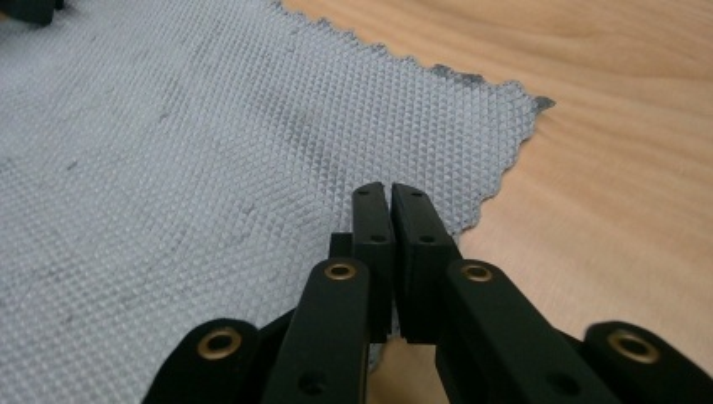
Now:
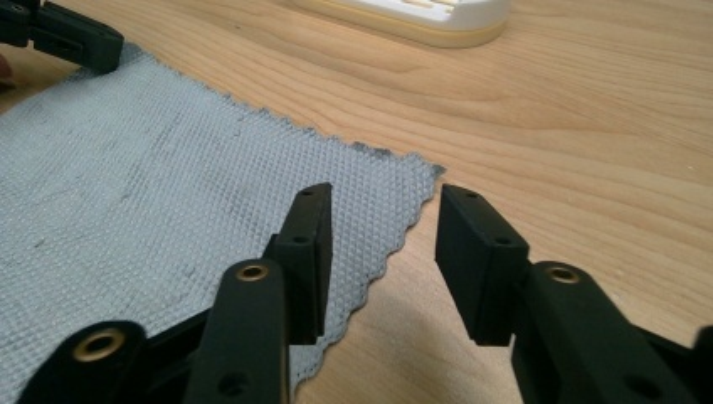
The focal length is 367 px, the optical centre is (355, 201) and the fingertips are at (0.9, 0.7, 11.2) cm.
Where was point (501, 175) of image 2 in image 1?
[594, 133]
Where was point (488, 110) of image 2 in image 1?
[577, 49]
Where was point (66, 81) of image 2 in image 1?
out of view
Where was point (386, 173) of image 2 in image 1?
[476, 104]
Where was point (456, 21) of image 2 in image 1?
out of view
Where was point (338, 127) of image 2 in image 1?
[407, 48]
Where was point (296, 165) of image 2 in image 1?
[365, 90]
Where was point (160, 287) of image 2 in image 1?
[215, 223]
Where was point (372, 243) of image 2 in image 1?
[462, 186]
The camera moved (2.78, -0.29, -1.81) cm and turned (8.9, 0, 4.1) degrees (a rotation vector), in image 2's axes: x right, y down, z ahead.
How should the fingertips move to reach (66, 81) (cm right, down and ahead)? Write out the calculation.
Match in image 1: out of view, so can't triangulate
Depth by eye ≈ 22.6 cm
Right of the camera ≈ -18.0 cm
Down from the camera ≈ -7.5 cm
From the fingertips = (right, down, depth) - fingertips = (-18.0, -7.5, 22.6) - (0.9, 0.7, 11.2) = (-18.9, -8.2, 11.4) cm
Between the fingers? no
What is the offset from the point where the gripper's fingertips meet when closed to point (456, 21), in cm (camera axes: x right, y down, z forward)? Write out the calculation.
Match in image 1: out of view, so can't triangulate
Depth by eye ≈ 20.7 cm
Right of the camera = (x - centre x) * depth / focal length = (456 - 355) * 20.7 / 367 = 5.7 cm
Down from the camera = (y - centre y) * depth / focal length = (21 - 201) * 20.7 / 367 = -10.2 cm
From the fingertips = (right, down, depth) - fingertips = (5.7, -10.2, 20.7) - (0.9, 0.7, 11.2) = (4.8, -10.9, 9.5) cm
Between the fingers? no
